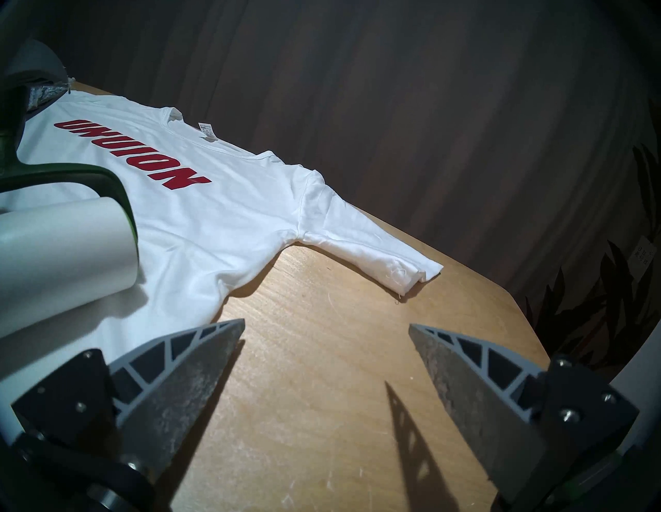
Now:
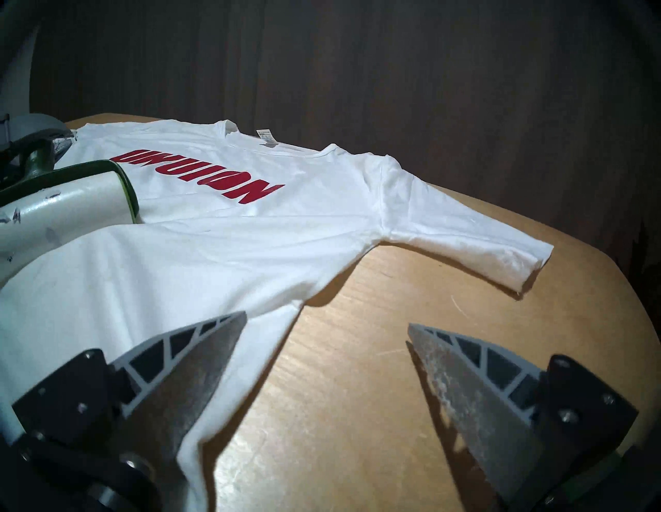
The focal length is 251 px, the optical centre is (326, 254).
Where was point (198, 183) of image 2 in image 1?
[128, 160]
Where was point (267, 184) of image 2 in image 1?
[194, 173]
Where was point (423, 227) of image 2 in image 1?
[333, 234]
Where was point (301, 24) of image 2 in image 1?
[270, 33]
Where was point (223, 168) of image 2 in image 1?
[155, 151]
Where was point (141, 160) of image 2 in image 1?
[81, 130]
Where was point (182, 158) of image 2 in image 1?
[119, 135]
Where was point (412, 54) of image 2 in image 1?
[366, 86]
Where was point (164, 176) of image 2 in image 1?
[98, 148]
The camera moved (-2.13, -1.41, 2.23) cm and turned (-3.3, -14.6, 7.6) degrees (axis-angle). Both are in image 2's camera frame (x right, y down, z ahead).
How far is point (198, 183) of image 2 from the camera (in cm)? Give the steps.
Match in image 1: (128, 160)
Lens distortion: too large to triangulate
Estimated depth ~ 23.6 cm
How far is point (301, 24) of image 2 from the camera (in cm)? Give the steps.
Match in image 1: (270, 33)
Lens distortion: too large to triangulate
Estimated depth ~ 80.1 cm
